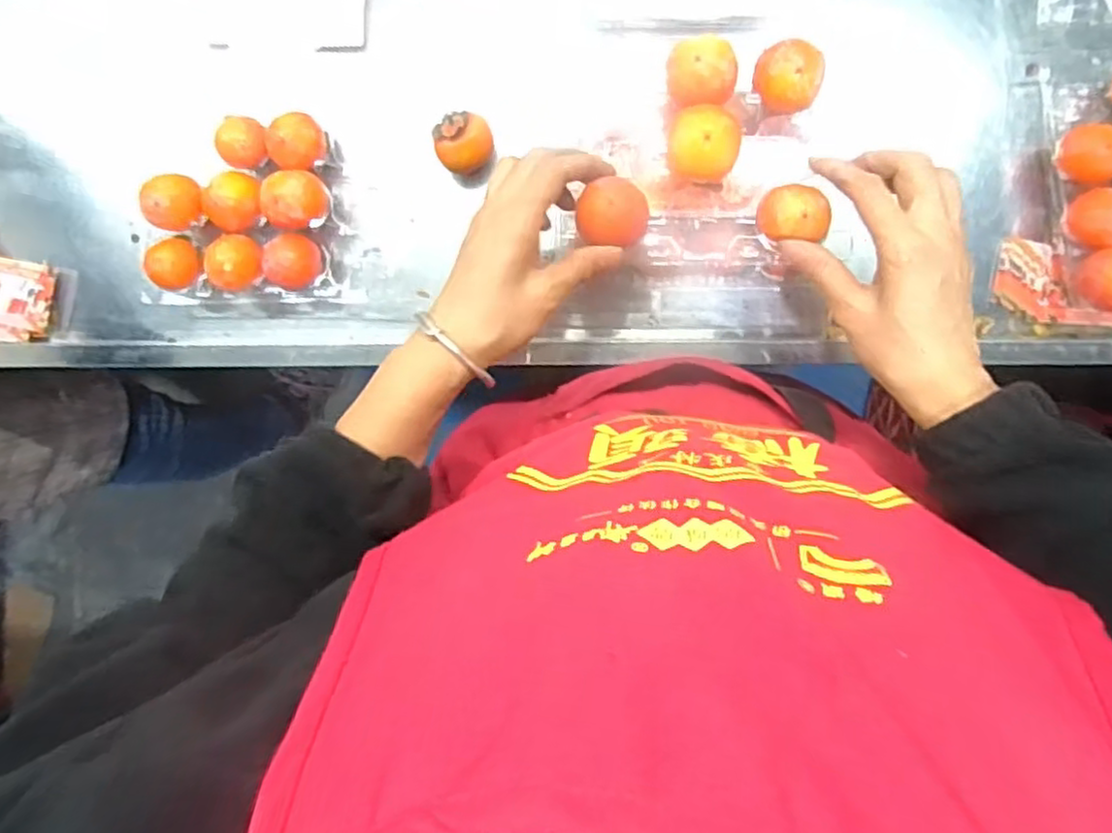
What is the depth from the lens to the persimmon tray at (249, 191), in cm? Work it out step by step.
Edge pixels: (138, 202), (332, 202)
Real size across the line of sight ≈ 15.1 cm
Apparent size = 332 - 138 = 194 px
Focal length ≈ 710 px
Distance = focal length · real size / apparent size = 710 · 15.1 / 194 = 55.3 cm
